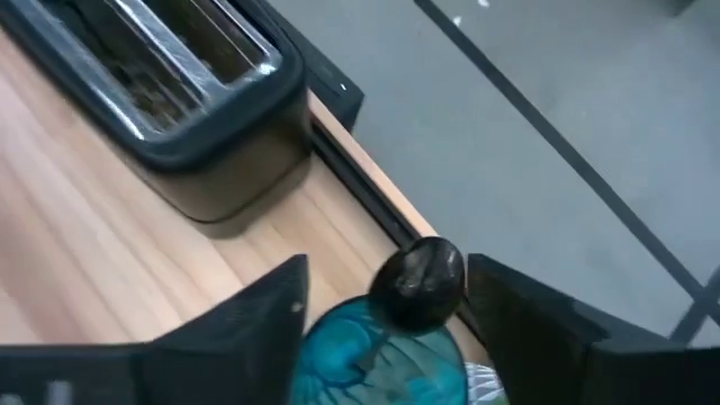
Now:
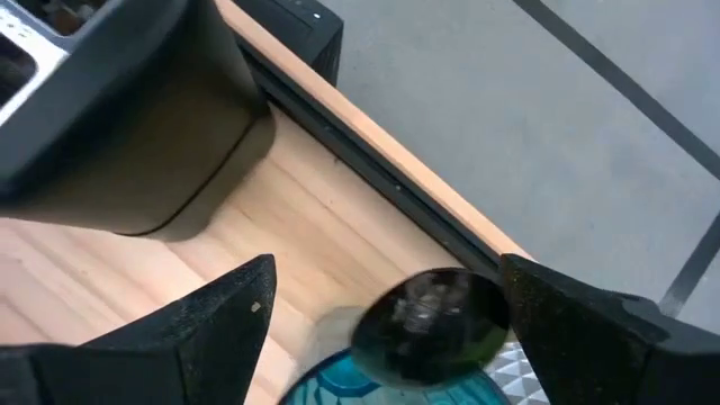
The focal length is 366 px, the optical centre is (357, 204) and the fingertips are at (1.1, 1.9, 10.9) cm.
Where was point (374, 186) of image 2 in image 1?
[378, 221]
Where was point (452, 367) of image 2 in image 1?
[427, 320]
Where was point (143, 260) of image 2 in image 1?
[190, 250]
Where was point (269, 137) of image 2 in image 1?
[306, 173]
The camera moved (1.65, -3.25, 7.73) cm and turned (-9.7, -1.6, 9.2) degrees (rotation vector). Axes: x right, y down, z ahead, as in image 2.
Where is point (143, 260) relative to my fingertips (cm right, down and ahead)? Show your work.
Same point in image 1: (190, 250)
Lens distortion: small
With the camera's turn undone = (190, 250) rotated by (9.7, 1.6, -9.2) degrees = (209, 213)
Parallax in x = 209 - 143 = 66 px
Pixels from centre = 209 - 357 = -148 px
Depth = (focal length * move right - pixels from centre * move ahead) / parallax = (366 * 1.65 - (-148) * 7.73) / 66 = (603.9 - (-1144.04)) / 66 = 1747.94 / 66 = 26.5 cm
Right of the camera: about -15.7 cm
Down from the camera: about 4.1 cm
From the fingertips = (right, down, depth) - fingertips = (-15.7, 4.1, 26.5) - (1.1, 1.9, 10.9) = (-16.8, 2.2, 15.6) cm
Would the fingertips close on that exact spot? no
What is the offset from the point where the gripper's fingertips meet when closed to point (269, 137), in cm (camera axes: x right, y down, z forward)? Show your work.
Same point in image 1: (306, 173)
Lens distortion: small
With the camera's turn undone = (306, 173) rotated by (9.7, 1.6, -9.2) degrees = (306, 118)
Parallax in x = 306 - 269 = 37 px
Pixels from centre = 306 - 357 = -51 px
Depth = (focal length * move right - pixels from centre * move ahead) / parallax = (366 * 1.65 - (-51) * 7.73) / 37 = (603.9 - (-394.23)) / 37 = 998.13 / 37 = 27.0 cm
Right of the camera = (x - centre x) * depth / focal length = (269 - 357) * 27.0 / 366 = -6.5 cm
Down from the camera = (y - centre y) * depth / focal length = (137 - 204) * 27.0 / 366 = -4.9 cm
From the fingertips = (right, down, depth) - fingertips = (-6.5, -4.9, 27.0) - (1.1, 1.9, 10.9) = (-7.6, -6.8, 16.1) cm
Would the fingertips close on that exact spot? no
